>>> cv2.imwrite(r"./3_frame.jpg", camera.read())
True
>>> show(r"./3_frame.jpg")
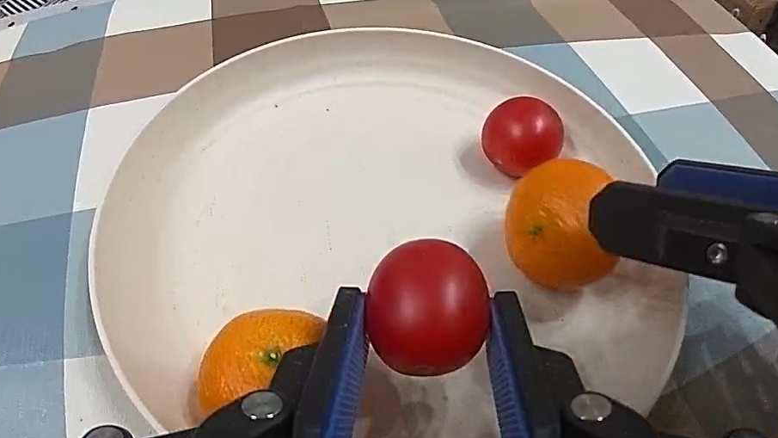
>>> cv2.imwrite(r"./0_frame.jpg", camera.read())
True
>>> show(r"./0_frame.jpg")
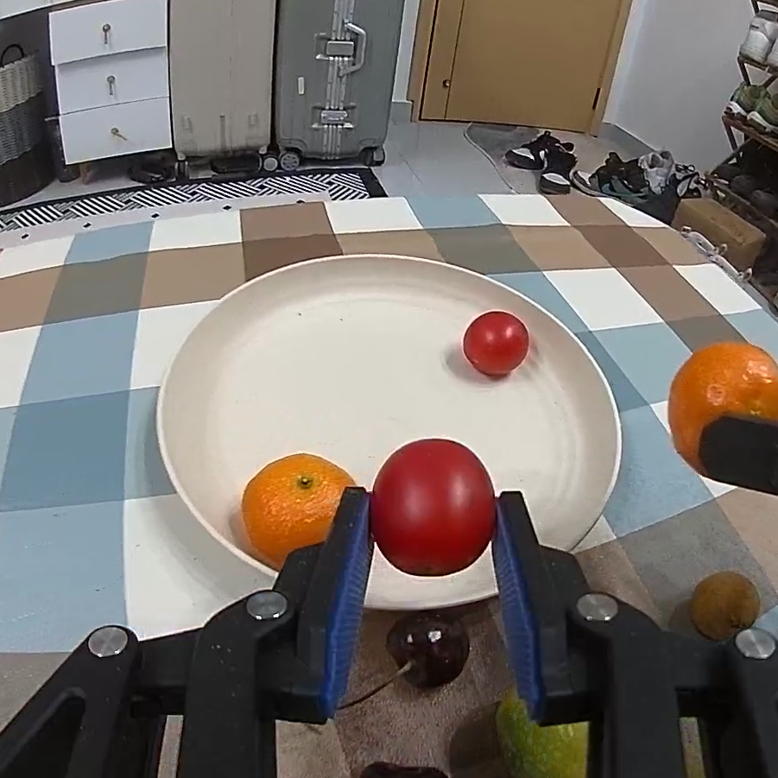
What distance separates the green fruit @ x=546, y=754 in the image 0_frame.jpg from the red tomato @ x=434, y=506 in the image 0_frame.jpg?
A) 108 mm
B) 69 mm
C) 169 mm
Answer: A)
